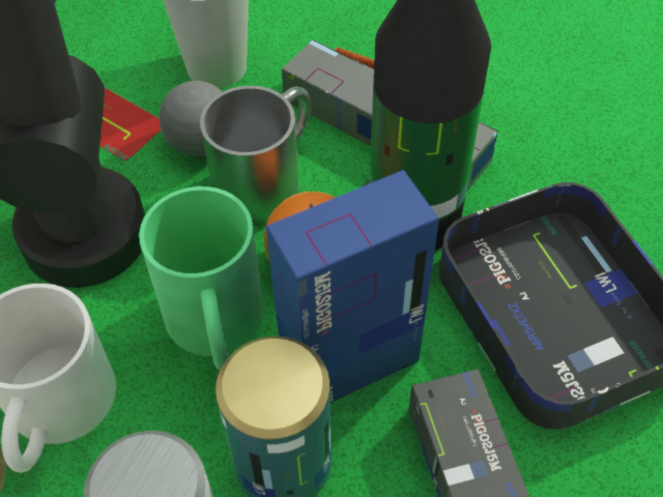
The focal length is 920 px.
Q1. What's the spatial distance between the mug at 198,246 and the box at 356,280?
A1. My estimate is 0.187 m.

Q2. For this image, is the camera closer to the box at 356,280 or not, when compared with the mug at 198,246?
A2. Yes

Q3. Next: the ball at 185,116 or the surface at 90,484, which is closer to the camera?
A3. The closer one is the surface at 90,484.

